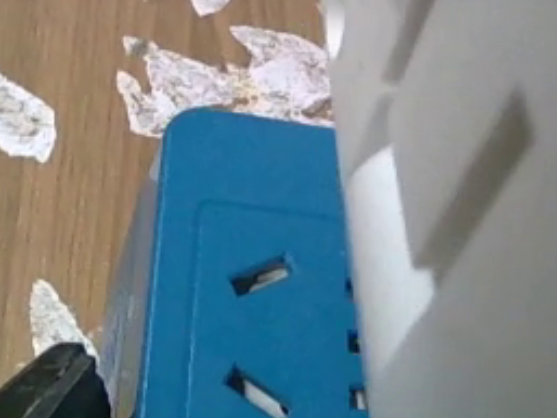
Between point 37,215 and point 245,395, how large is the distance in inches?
4.51

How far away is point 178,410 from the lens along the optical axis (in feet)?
0.300

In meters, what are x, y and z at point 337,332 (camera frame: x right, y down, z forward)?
(0.007, 0.014, 0.099)

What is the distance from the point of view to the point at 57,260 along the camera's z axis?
0.191 meters

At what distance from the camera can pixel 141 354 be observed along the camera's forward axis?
94 millimetres

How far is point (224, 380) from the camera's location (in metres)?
0.094

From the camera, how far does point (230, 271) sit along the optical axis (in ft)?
0.326

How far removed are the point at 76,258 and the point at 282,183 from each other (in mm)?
98

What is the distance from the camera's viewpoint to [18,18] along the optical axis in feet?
0.718

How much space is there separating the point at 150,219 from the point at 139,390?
2.2 centimetres

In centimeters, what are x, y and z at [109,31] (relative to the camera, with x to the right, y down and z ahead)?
(-4.5, -4.7, 22.1)

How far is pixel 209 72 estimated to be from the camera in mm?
221

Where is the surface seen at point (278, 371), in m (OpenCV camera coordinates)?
(0.000, 0.017, 0.095)

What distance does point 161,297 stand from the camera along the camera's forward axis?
3.80 inches

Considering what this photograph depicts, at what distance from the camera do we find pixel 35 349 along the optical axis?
181 millimetres
